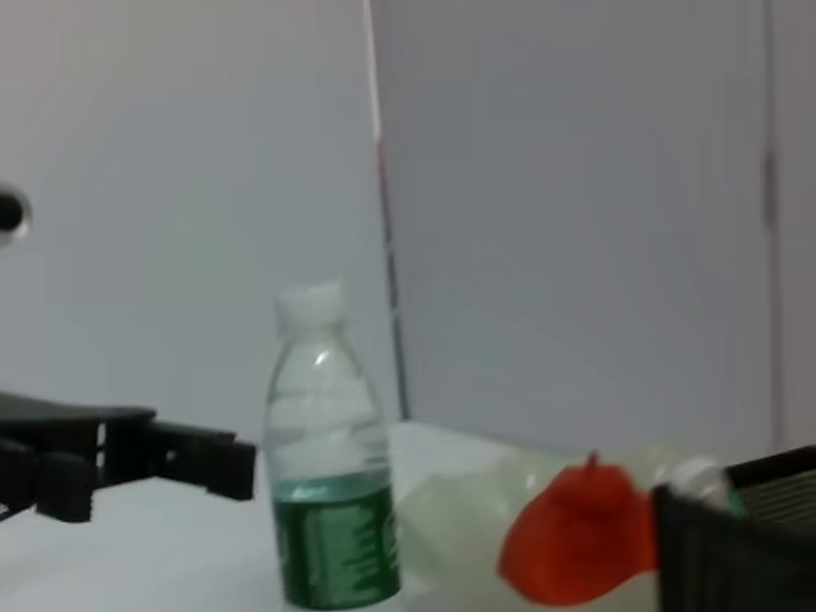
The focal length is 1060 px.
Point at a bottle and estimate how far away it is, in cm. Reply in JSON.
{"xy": [326, 433], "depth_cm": 48.9}
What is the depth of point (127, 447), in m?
0.397
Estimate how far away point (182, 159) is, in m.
0.906
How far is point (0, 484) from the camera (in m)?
0.331
